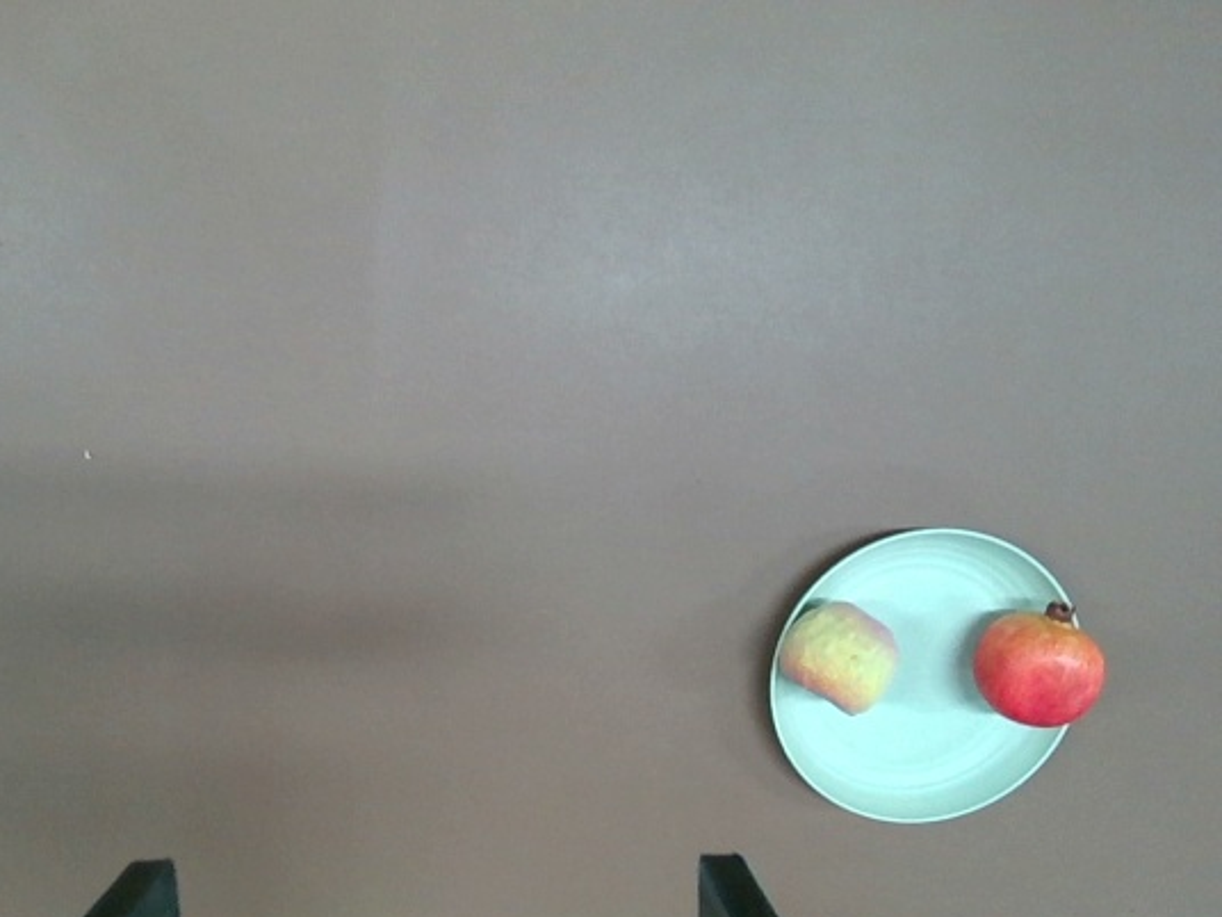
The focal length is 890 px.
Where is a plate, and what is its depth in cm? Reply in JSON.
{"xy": [931, 753], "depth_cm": 65.8}
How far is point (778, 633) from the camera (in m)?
0.648
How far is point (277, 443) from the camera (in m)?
0.626
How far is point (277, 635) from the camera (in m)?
0.657
